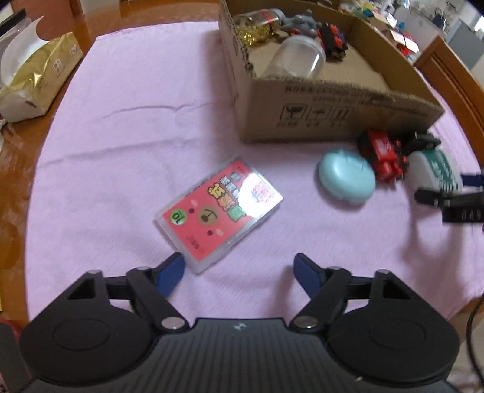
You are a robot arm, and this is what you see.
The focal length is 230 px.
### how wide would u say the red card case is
About 5.4 centimetres.

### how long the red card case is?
About 9.1 centimetres.

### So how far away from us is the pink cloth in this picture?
About 19.8 centimetres.

